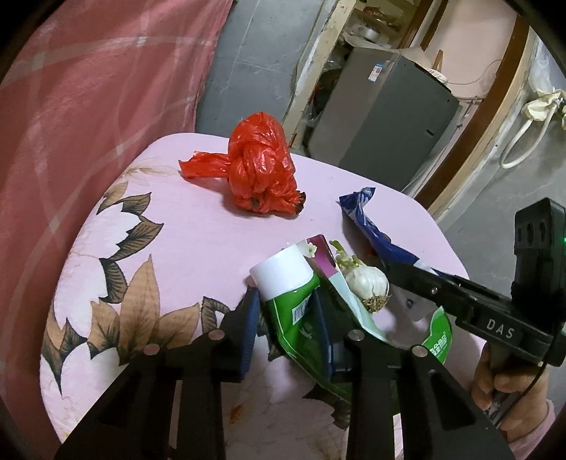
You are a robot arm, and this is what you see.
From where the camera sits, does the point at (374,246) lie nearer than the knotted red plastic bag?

No

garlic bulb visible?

Yes

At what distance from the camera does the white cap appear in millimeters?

109

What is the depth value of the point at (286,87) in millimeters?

426

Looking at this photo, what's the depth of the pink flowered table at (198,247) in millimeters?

136

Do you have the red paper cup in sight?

No

